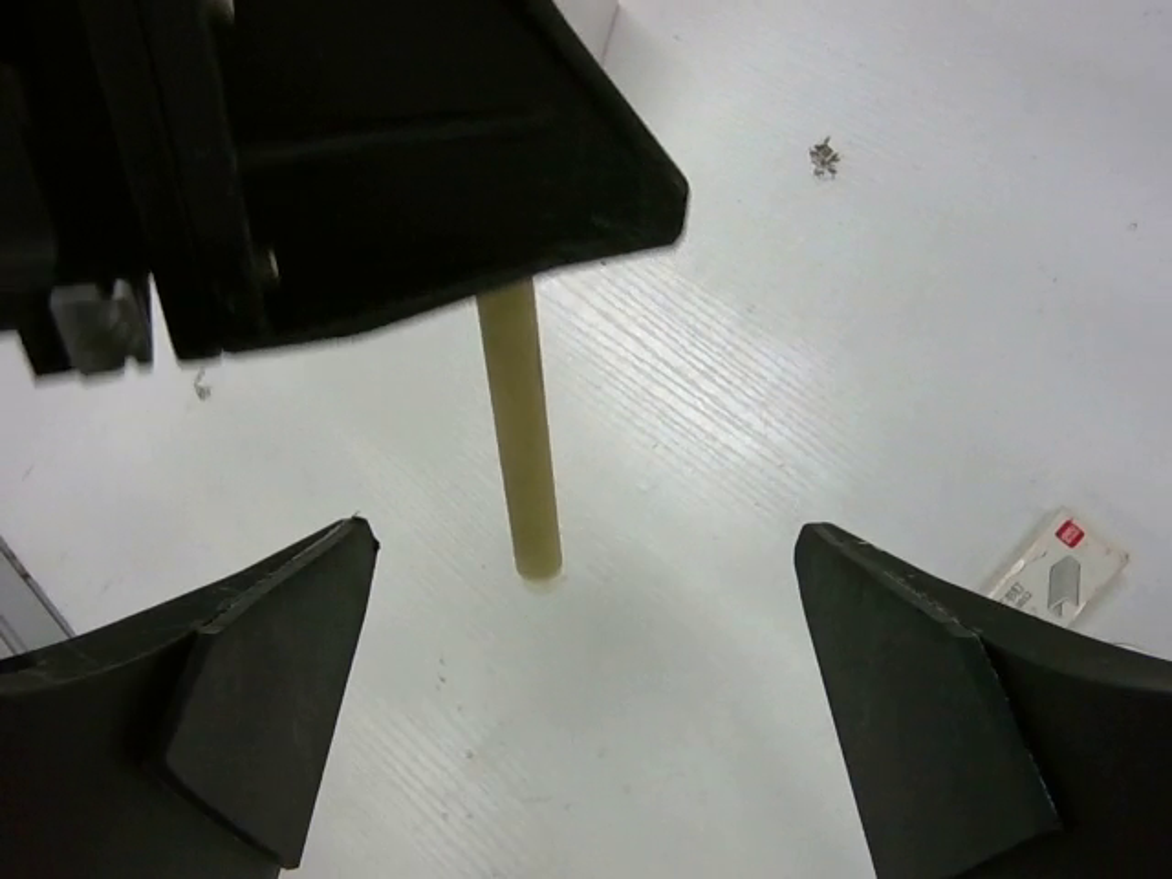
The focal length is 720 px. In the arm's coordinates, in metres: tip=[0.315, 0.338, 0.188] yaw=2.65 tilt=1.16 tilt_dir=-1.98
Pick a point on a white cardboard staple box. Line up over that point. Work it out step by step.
White cardboard staple box: at (1068, 563)
Going straight down, the gripper lands at: (664, 600)
Gap right in the picture ≈ 0.159 m
Gap up in the picture ≈ 0.010 m
Picture right, in the arm's axes = (cos(yaw), sin(yaw)) = (cos(2.65), sin(2.65)) = (-0.882, 0.472)
Picture up, in the arm's axes = (-sin(yaw), cos(yaw)) = (-0.472, -0.882)
Move = gap right · picture right + gap up · picture up = 0.159 · (-0.882, 0.472) + 0.010 · (-0.472, -0.882) = (-0.145, 0.066) m
Target = tip + move = (0.315, 0.338) + (-0.145, 0.066) = (0.170, 0.404) m
Distance to move = √((-0.145)² + 0.066²) = 0.159 m
Lined up before the move (within 0.02 m)? 0.159 ≥ 0.02, so no
